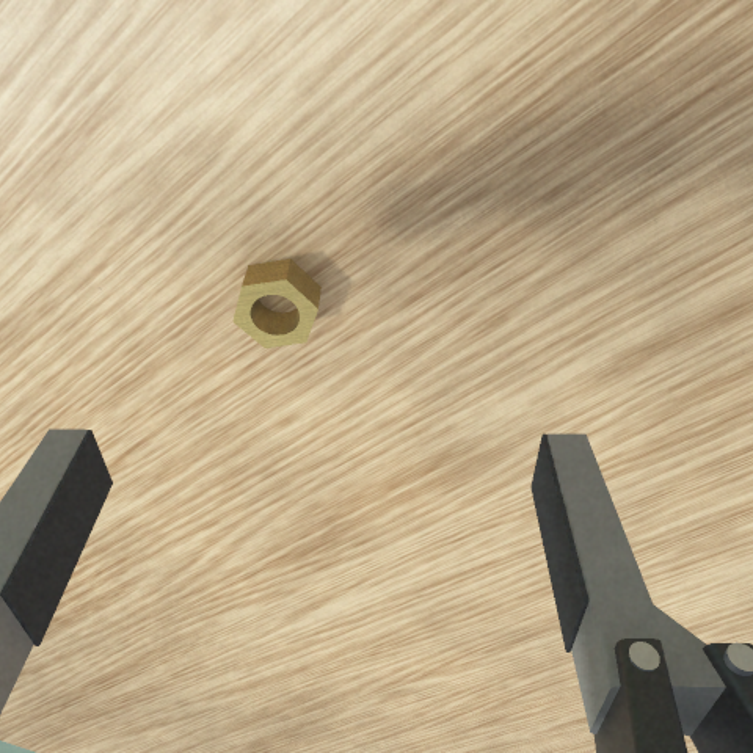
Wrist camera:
Is the gripper to the left of the nut in the image?
No
Which side of the fingers is point (102, 141) on, and how far over? Roughly is fine.
Close to 3 in left.
Along the approach direction, how far must the gripper still advance to reach the nut? Roughly is fine.
Something like 3 in.
